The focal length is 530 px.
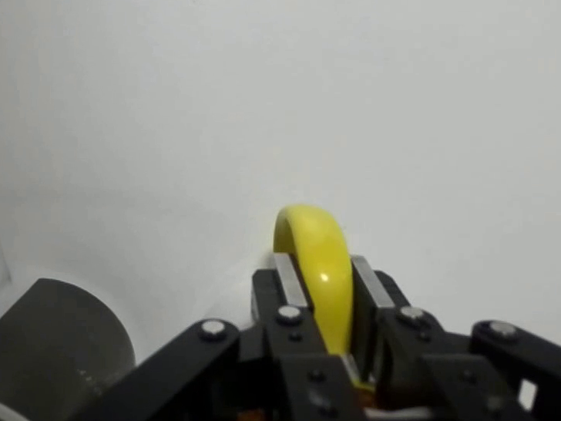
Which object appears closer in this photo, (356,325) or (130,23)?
(356,325)

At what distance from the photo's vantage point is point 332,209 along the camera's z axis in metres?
0.233

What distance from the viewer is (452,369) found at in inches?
4.06

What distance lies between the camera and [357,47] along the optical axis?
0.223 m

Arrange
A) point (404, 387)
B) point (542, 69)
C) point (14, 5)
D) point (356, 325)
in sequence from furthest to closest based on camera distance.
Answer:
point (542, 69)
point (14, 5)
point (356, 325)
point (404, 387)

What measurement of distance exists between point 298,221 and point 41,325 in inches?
3.78

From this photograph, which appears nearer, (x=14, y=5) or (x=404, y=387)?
(x=404, y=387)

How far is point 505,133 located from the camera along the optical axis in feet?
0.781

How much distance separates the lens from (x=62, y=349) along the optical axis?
0.169m

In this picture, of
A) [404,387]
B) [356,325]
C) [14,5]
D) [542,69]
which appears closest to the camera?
[404,387]

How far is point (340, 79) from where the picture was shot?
224mm

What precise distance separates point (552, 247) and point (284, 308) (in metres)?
0.170

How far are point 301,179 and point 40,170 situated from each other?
111mm

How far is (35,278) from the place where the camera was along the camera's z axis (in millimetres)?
215

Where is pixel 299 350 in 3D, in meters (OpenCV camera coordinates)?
(0.004, 0.029, 0.111)

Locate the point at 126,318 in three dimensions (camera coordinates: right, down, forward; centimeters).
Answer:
(-6.9, 4.8, 22.8)

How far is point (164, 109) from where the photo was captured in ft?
0.707

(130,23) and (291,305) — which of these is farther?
(130,23)

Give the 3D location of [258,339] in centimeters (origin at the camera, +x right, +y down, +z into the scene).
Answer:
(-0.5, 3.0, 12.3)

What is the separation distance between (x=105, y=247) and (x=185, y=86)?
0.076 meters

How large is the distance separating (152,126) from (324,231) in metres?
0.093

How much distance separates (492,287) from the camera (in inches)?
9.85

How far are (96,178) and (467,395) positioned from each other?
0.555 feet
